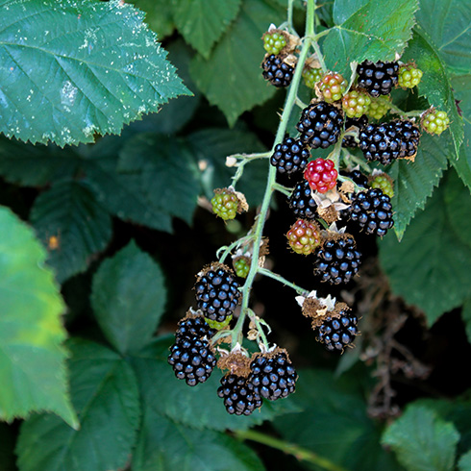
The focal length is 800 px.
the camera and the green unripe berry at (435,122) less than 690 millimetres apart? Yes or no? Yes.
How far apart are the green unripe berry at (435,122) and the green stem at (283,281) in real space, point to point? Approximately 80 millimetres.
What's the camera's distance to the blackberry at (217,293)? Approximately 287 millimetres.
